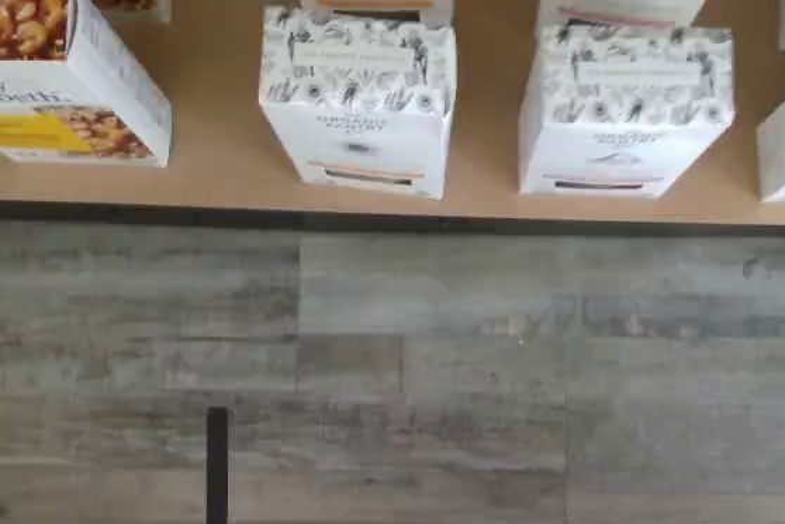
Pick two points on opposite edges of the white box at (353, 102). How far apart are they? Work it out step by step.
Physical size ≈ 12.3 cm
Edges: (260, 92), (452, 113)
Size in the image = √((452 - 260)² + (113 - 92)²) = 193 px
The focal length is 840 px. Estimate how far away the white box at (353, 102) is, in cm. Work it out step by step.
Depth = focal length × physical size / size in the image = 840 × 12.3 / 193 = 53.5 cm
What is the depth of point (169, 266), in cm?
79.0
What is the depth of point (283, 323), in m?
0.783
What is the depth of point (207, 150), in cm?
72.4
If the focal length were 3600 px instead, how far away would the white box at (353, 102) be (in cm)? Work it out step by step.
Depth = focal length × physical size / size in the image = 3600 × 12.3 / 193 = 229.4 cm
